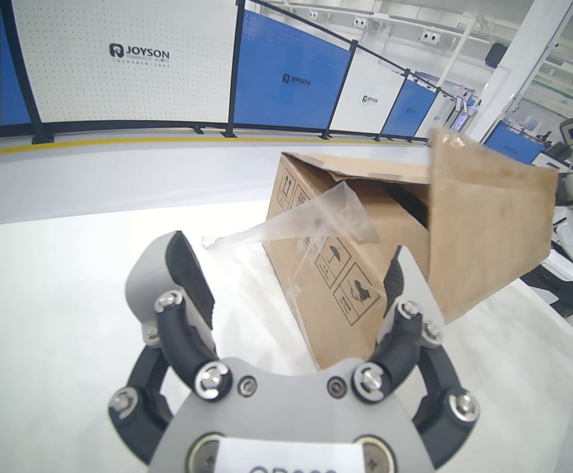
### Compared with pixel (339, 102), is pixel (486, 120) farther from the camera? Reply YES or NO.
YES.

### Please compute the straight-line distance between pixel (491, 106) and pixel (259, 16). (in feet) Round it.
19

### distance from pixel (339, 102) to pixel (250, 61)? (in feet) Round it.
4

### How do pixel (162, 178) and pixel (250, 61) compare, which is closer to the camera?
pixel (162, 178)

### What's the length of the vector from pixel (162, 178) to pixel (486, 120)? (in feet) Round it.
23

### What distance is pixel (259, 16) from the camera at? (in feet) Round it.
6

